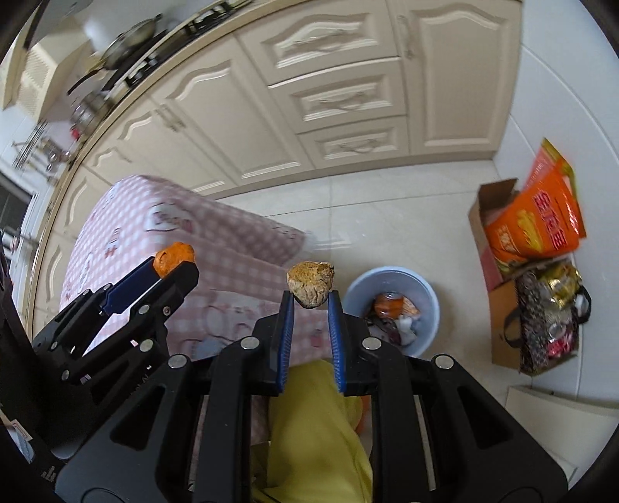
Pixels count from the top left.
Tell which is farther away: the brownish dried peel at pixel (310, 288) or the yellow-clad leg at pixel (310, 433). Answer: the yellow-clad leg
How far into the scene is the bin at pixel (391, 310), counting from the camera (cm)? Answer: 68.9 cm
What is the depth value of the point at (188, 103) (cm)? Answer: 65.3 cm
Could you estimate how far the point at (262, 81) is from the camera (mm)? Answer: 601 mm
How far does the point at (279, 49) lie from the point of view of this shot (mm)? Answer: 498 mm
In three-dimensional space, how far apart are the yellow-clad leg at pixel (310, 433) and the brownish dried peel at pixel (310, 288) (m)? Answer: 0.317 m
